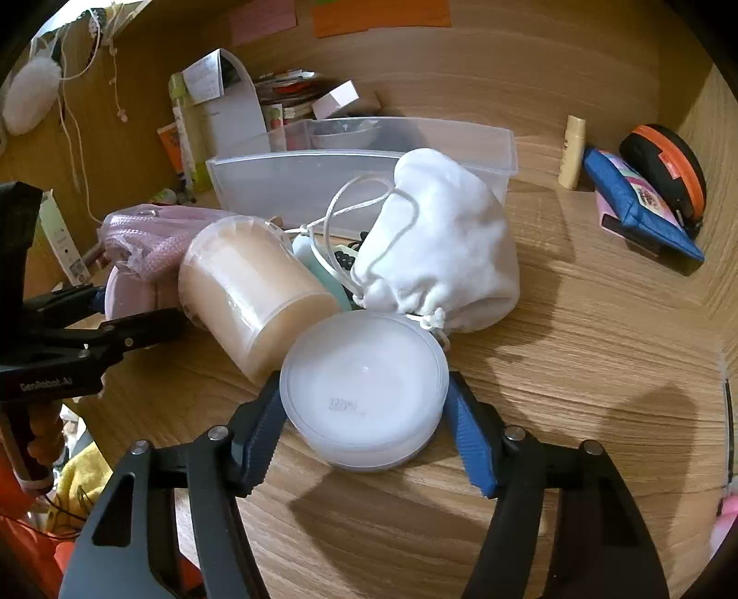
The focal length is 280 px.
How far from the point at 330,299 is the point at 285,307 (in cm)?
2.2

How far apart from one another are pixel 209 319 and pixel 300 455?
7.3cm

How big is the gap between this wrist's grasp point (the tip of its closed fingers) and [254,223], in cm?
9.5

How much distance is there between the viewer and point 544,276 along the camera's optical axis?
0.174 metres

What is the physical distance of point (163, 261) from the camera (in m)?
0.116

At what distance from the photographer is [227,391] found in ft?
0.445

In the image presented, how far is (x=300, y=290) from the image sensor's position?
109mm

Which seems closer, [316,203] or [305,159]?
[305,159]

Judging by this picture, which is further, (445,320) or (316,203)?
(316,203)

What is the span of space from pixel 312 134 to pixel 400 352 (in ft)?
1.101

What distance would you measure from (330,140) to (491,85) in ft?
0.779

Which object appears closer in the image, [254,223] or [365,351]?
[365,351]

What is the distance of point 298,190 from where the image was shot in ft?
0.679

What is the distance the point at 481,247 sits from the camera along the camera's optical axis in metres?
0.108

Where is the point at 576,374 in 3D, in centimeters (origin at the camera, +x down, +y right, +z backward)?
(3.7, 11.3, -11.7)

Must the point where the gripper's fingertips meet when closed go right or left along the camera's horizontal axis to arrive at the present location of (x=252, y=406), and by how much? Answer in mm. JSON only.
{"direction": "left", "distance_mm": 38}

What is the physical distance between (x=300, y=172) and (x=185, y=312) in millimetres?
129

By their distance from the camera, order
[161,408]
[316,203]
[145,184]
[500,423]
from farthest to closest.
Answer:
[145,184] → [316,203] → [161,408] → [500,423]

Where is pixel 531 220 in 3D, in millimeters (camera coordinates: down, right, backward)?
(-81, 159, -229)

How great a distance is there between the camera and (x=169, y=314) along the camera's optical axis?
124mm

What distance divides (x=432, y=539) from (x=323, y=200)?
0.718 feet

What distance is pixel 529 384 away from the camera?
0.120 metres

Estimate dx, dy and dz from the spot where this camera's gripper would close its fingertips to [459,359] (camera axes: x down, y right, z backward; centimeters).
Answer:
(-1.0, 4.6, -0.8)

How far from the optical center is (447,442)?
0.107 meters

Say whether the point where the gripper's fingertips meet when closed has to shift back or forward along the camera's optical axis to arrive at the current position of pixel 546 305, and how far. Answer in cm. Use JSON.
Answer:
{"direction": "forward", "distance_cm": 2.5}

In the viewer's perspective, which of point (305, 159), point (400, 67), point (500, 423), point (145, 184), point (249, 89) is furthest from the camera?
point (145, 184)

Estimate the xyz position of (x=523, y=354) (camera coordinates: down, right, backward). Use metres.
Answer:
(0.026, 0.084, -0.133)
